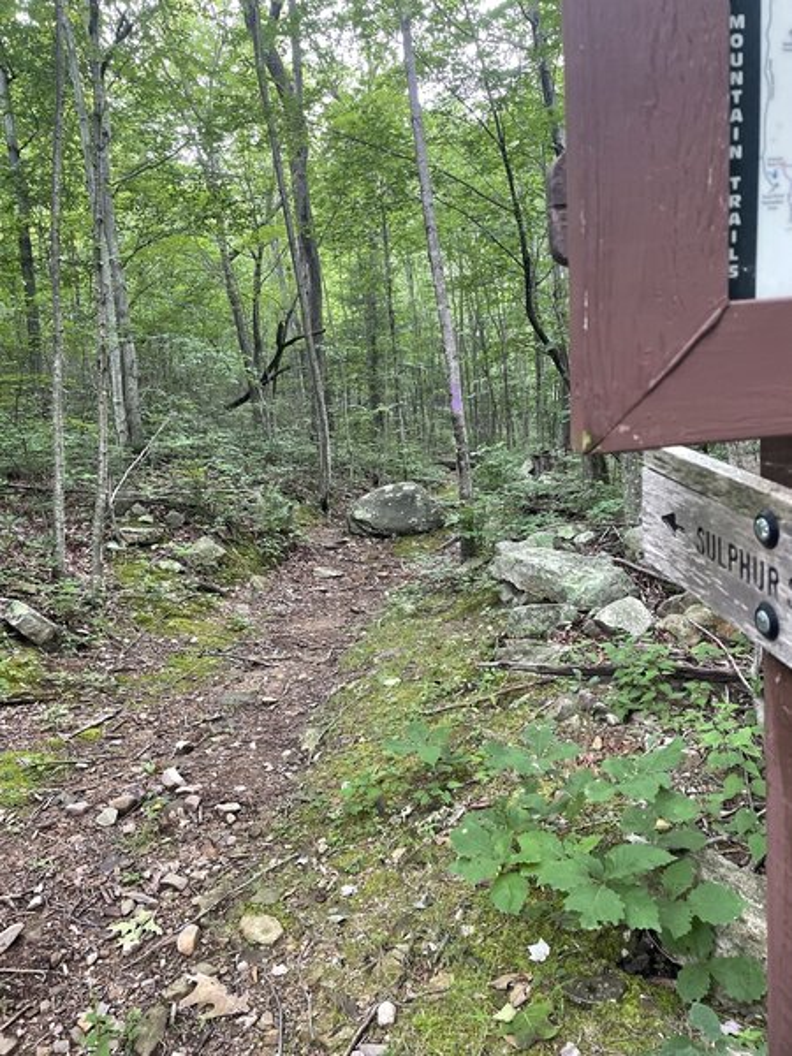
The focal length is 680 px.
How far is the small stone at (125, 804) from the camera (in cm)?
375.4
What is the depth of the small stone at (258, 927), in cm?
279.5
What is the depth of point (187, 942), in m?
2.777
